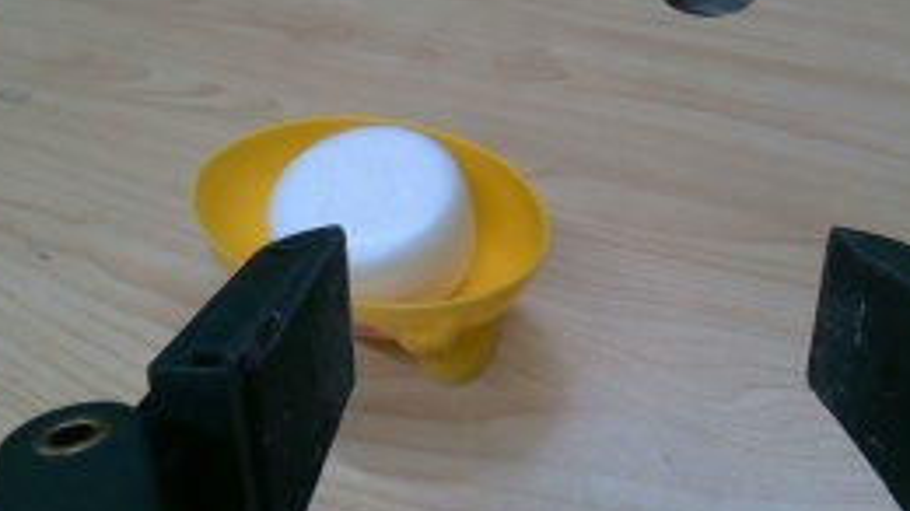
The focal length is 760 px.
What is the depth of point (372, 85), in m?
0.374
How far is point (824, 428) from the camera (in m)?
0.241
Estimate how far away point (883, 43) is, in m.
0.357
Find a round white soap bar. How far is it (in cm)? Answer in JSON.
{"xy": [376, 183], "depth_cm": 24.0}
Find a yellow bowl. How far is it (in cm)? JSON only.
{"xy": [446, 330], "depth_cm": 22.8}
